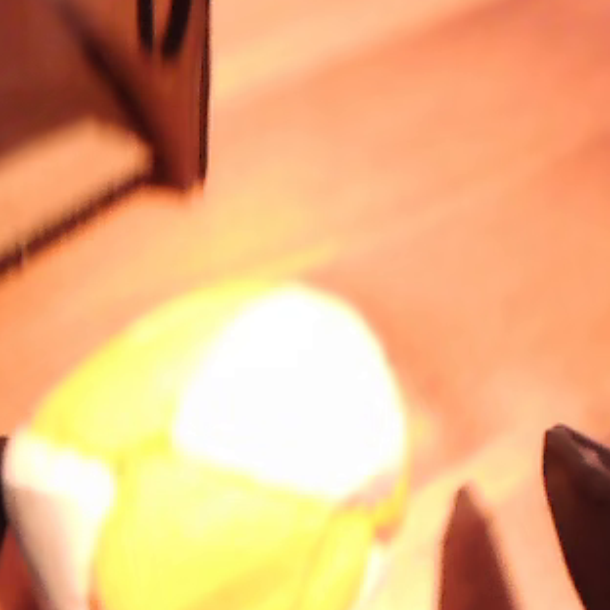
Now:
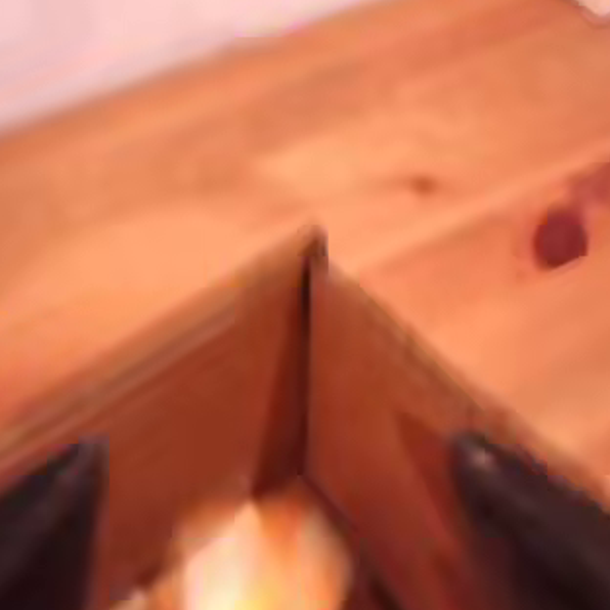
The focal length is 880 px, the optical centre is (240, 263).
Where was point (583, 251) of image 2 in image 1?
out of view
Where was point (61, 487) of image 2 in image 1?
on the gripper
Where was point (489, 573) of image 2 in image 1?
on the gripper
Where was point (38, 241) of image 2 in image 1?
out of view
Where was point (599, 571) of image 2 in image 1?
on the gripper
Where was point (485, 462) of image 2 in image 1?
on the gripper
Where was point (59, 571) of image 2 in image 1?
on the gripper
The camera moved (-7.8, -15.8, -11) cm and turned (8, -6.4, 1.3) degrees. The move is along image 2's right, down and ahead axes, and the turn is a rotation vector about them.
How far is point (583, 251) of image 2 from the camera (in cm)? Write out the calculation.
Same point in image 1: out of view, so can't triangulate
Depth ≈ 42.6 cm
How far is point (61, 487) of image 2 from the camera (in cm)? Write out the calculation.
Same point in image 1: it moves with the camera, so can't triangulate
Depth ≈ 11.0 cm
